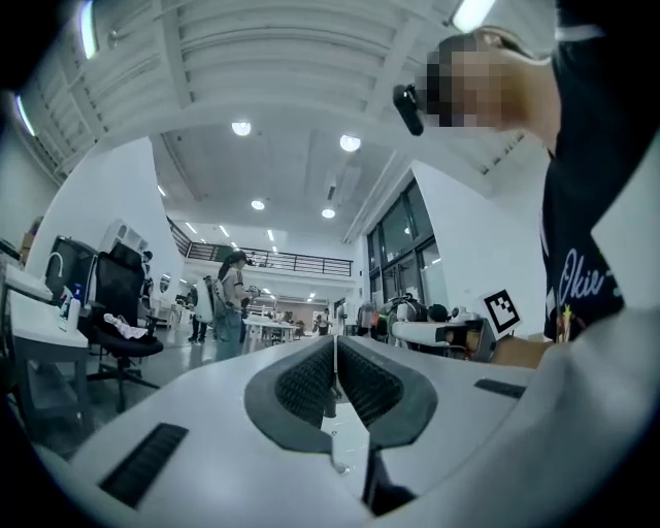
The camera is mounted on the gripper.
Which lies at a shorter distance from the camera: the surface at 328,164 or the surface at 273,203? the surface at 328,164
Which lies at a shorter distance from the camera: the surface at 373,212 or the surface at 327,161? the surface at 327,161
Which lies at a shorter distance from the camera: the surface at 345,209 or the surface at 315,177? the surface at 315,177
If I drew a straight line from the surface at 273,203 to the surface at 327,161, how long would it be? about 3.08 m
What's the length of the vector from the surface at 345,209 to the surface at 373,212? about 1.46 m
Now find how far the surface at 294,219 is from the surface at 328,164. about 3.19 m
